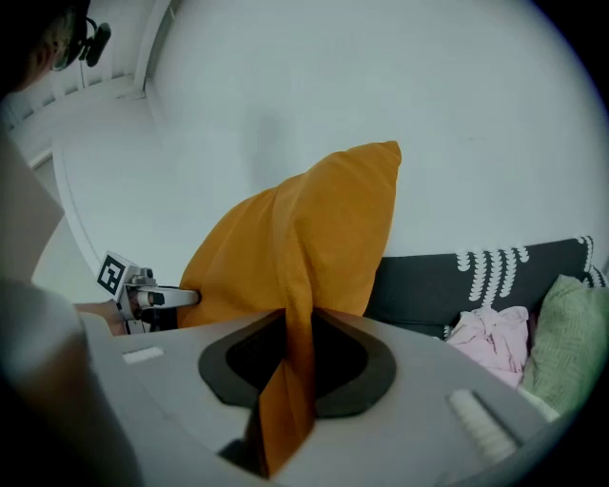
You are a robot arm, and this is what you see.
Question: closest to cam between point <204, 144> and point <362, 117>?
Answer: Point <362, 117>.

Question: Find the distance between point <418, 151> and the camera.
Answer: 31.7 cm.

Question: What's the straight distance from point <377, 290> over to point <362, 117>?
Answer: 66.7 cm.

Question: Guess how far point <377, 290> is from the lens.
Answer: 58.5 cm.

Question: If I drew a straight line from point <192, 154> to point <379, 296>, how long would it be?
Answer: 150.9 cm.

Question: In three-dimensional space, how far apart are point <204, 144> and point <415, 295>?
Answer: 141.5 cm.

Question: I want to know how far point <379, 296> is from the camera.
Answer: 58.4 cm.

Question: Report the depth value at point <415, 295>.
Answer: 48.7 cm.

